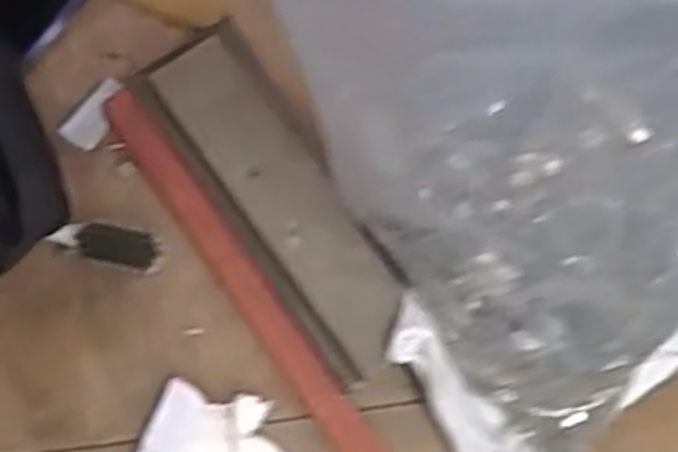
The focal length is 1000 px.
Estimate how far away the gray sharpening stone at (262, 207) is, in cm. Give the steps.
Edge pixels: (165, 57), (388, 370)
True size ~ 11.8 cm
Apparent size = sqrt((388 - 165)**2 + (370 - 57)**2) = 384 px
Depth = focal length * true size / apparent size = 1000 * 11.8 / 384 = 30.7 cm
